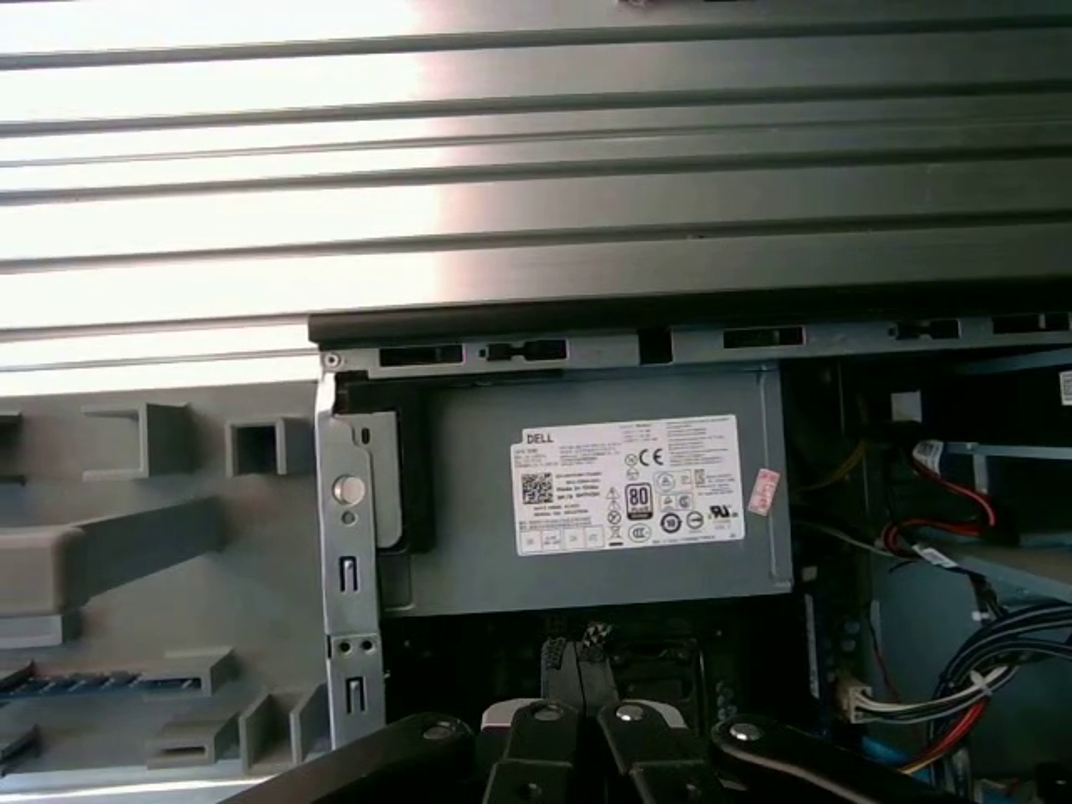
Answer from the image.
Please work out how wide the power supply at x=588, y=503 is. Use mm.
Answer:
78 mm, roughly.
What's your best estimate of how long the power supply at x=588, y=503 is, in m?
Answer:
My estimate is 0.110 m.
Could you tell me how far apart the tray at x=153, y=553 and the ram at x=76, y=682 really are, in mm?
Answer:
~124 mm
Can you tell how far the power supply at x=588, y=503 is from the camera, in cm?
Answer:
Its depth is about 22.4 cm.
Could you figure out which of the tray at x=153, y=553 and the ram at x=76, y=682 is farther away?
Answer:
The farther one is the ram.
